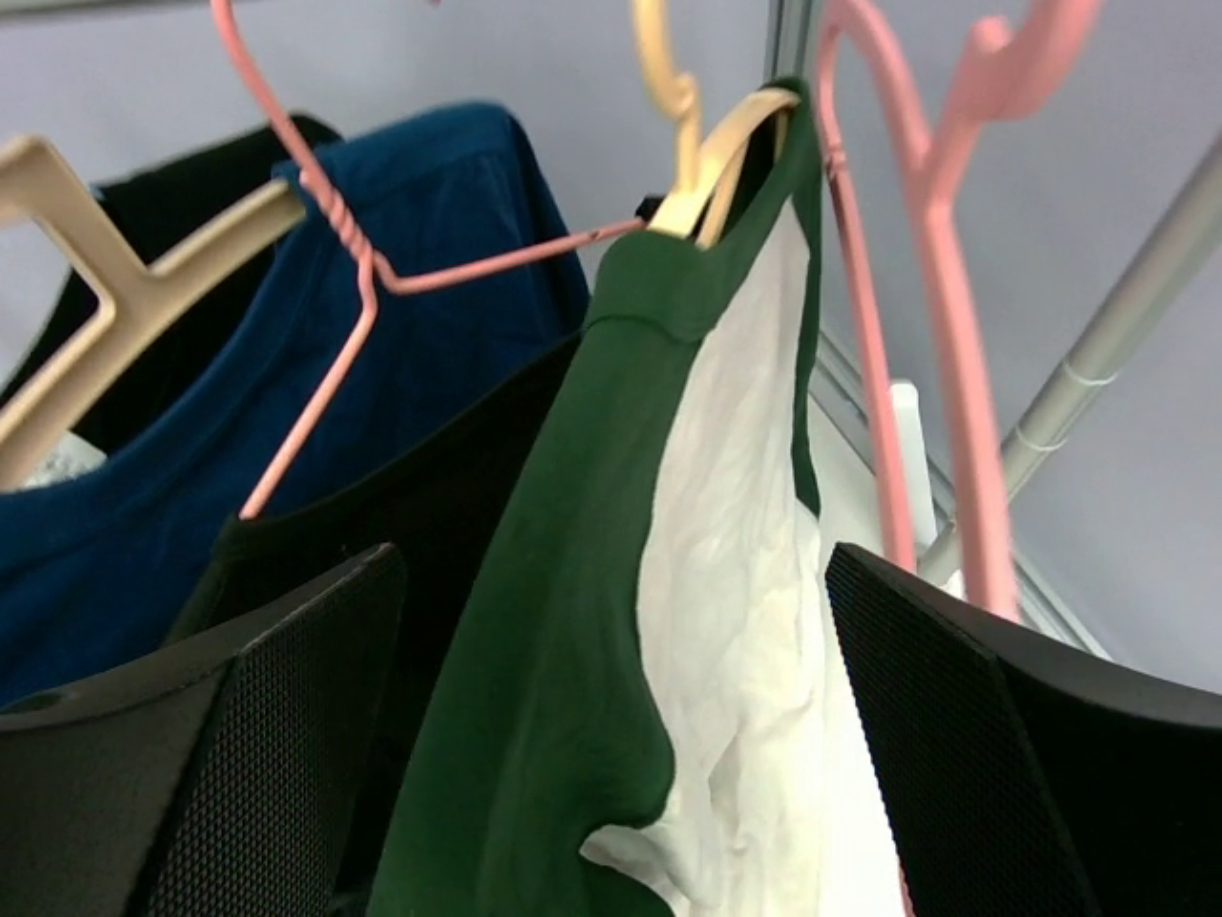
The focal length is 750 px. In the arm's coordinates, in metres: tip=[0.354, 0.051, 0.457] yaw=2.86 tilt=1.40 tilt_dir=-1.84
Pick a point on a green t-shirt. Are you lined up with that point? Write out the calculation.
Green t-shirt: at (631, 753)
Going straight down, the gripper lands at: (633, 638)
Offset right in the picture ≈ -0.003 m
Offset up in the picture ≈ -0.025 m
Picture right, in the arm's axes = (cos(yaw), sin(yaw)) = (cos(2.86), sin(2.86)) = (-0.961, 0.278)
Picture up, in the arm's axes = (-sin(yaw), cos(yaw)) = (-0.278, -0.961)
Move = offset right · picture right + offset up · picture up = -0.003 · (-0.961, 0.278) + (-0.025) · (-0.278, -0.961) = (0.010, 0.023) m
New position = tip + move = (0.354, 0.051) + (0.010, 0.023) = (0.364, 0.074) m
Distance to move = √(0.010² + 0.023²) = 0.025 m
Lined up (within 0.02 m)? 0.025 ≥ 0.02, so no
